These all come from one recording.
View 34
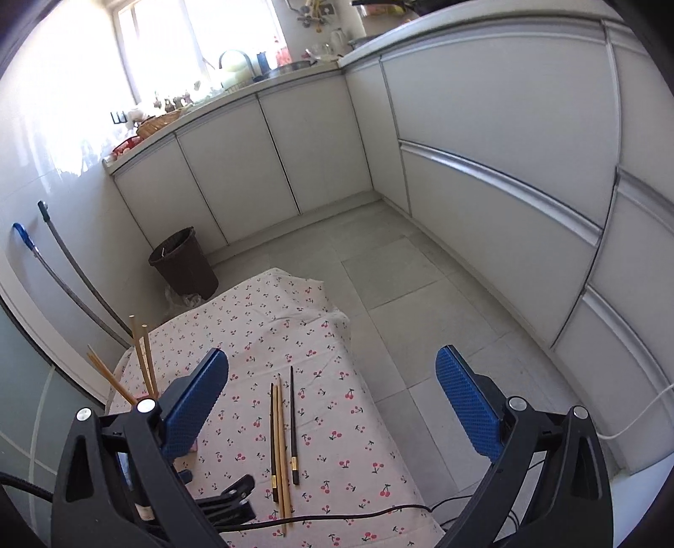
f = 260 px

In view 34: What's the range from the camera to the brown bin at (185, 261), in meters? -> Maybe 0.975 m.
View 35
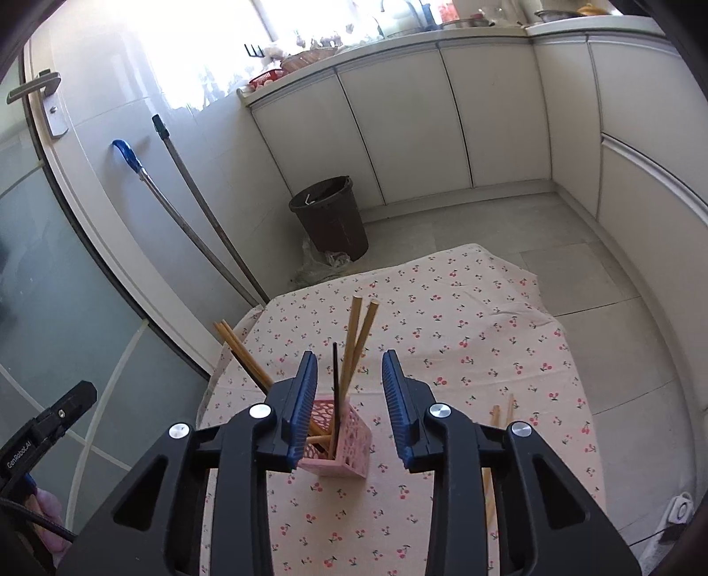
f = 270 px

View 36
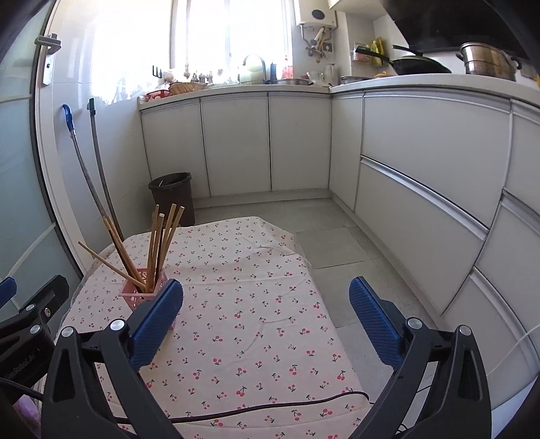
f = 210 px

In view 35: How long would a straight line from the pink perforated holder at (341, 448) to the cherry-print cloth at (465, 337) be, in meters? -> 0.235 m or so.
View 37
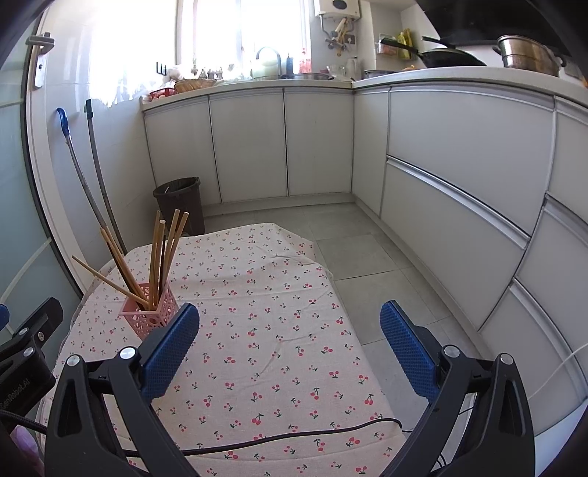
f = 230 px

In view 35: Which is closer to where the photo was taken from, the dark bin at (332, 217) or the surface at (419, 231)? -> I'd say the dark bin at (332, 217).
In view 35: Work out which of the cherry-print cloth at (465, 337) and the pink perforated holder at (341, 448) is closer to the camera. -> It looks like the pink perforated holder is nearer.
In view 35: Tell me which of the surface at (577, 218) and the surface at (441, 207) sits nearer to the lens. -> Pretty sure it's the surface at (577, 218).
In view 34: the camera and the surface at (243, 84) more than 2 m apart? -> no
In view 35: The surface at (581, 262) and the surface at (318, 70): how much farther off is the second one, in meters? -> The surface at (318, 70) is farther by 0.119 m.
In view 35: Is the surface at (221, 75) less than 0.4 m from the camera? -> no
